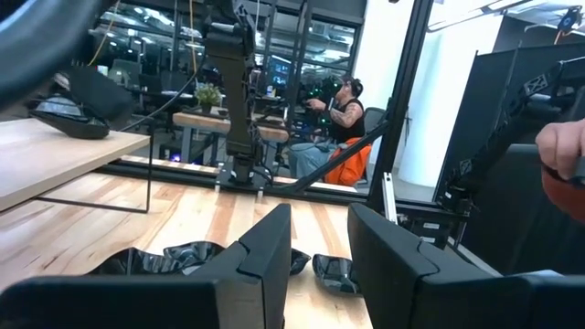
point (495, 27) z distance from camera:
320 centimetres.
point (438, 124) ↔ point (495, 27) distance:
117 centimetres.
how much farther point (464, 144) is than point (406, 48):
188 centimetres.
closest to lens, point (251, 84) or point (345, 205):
Point (251, 84).
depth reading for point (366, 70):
395 centimetres.
